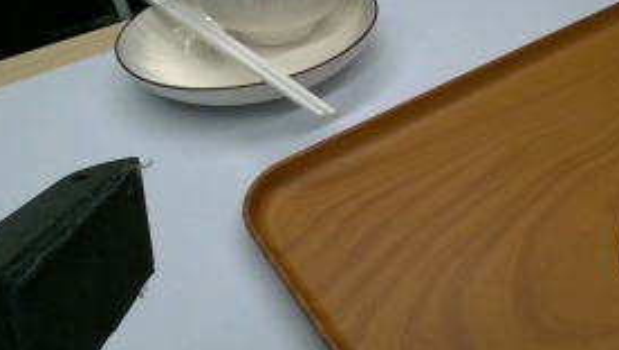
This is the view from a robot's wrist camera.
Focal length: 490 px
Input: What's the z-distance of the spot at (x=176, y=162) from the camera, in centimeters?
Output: The camera is 28.4 cm from the spot at (x=176, y=162).
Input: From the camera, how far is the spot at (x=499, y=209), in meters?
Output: That's 0.220 m.
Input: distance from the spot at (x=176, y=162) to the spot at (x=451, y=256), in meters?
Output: The distance is about 0.163 m.
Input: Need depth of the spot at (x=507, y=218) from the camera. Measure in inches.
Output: Somewhere near 8.5 in.
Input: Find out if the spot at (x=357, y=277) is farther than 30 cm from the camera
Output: no
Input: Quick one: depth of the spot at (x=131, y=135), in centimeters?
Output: It's about 31.1 cm away.
